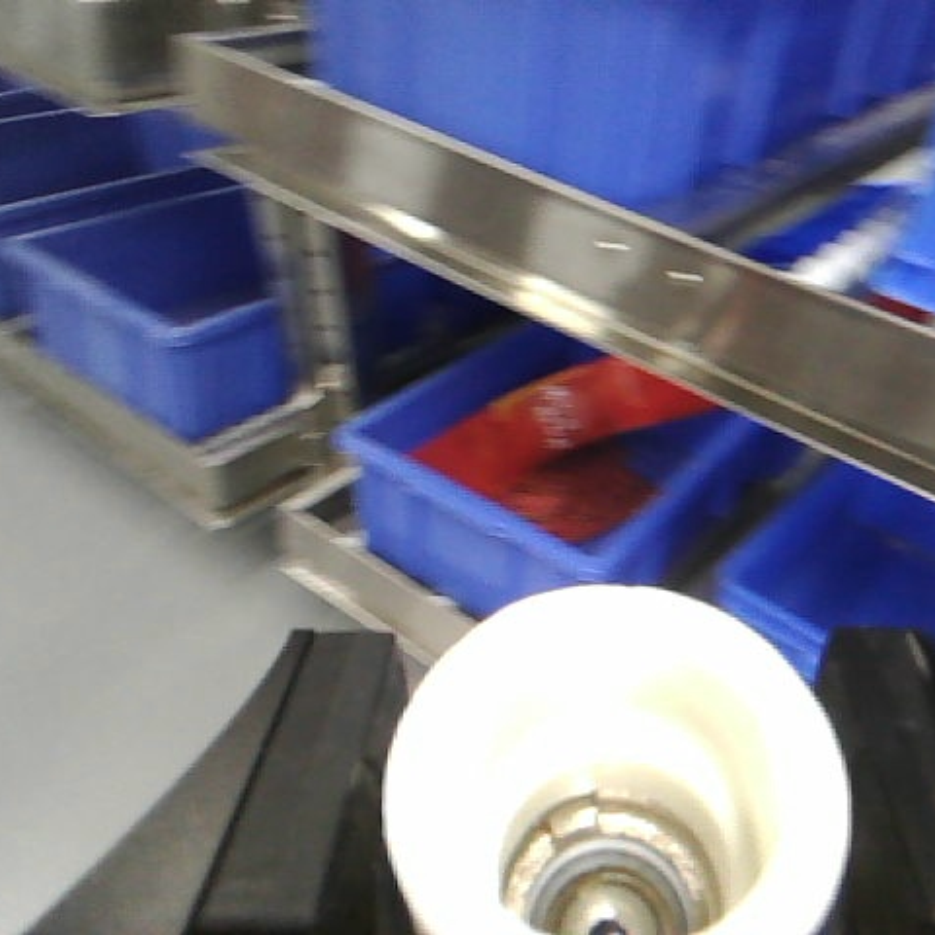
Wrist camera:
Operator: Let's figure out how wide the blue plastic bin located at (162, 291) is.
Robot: Probably around 0.35 m.
